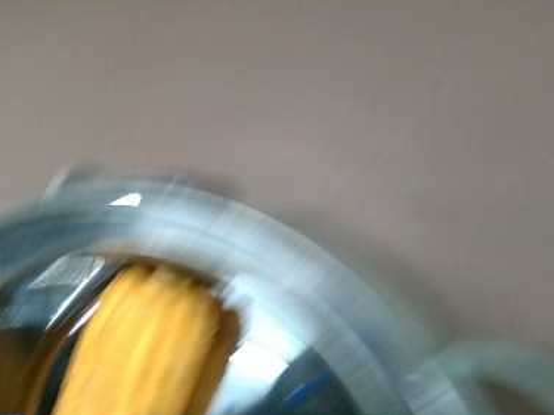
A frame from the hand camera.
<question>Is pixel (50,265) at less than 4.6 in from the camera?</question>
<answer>No.</answer>
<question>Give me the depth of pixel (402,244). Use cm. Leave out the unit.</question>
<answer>28.8</answer>
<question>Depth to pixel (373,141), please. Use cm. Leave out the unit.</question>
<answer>29.8</answer>
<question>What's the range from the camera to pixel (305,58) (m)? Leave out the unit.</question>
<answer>0.312</answer>
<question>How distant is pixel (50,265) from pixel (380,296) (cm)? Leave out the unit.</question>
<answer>16.1</answer>
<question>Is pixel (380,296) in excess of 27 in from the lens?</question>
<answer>No.</answer>
